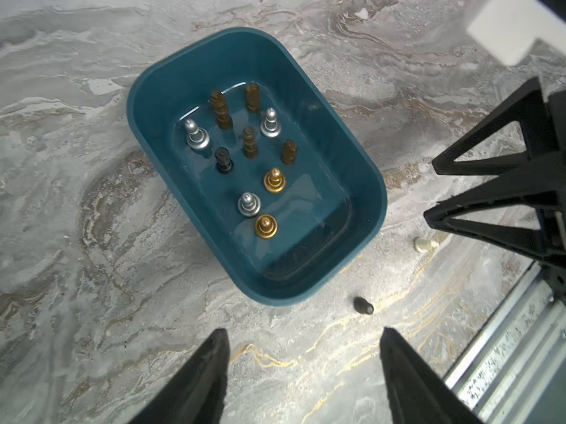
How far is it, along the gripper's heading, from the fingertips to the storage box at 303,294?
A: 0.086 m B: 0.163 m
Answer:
A
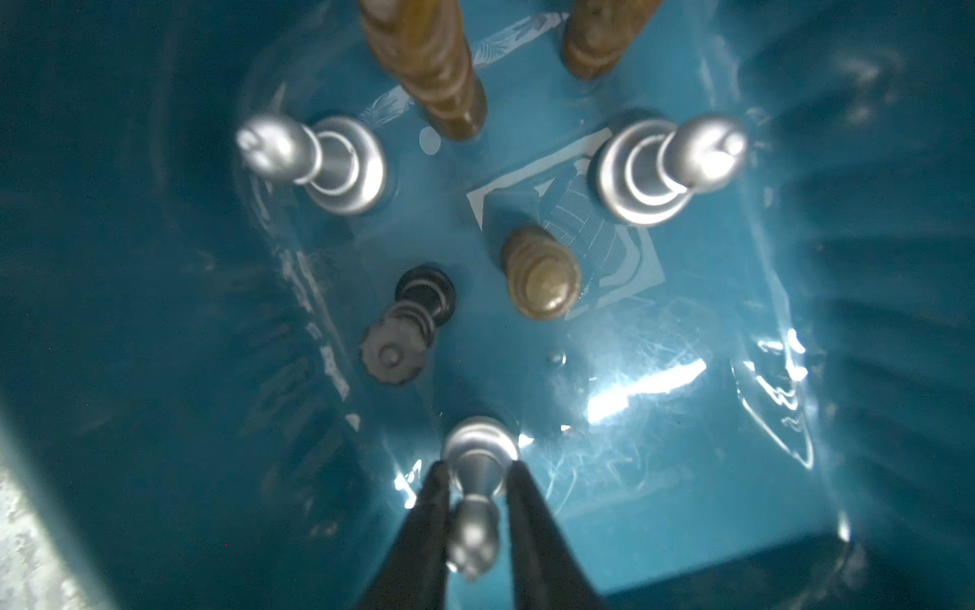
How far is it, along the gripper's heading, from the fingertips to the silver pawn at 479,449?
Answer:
0.006 m
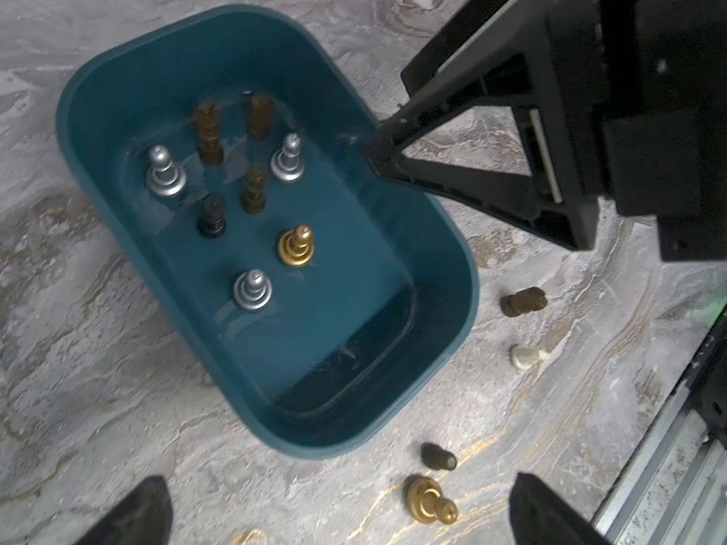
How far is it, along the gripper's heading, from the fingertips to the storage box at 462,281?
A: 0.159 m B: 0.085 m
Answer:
A
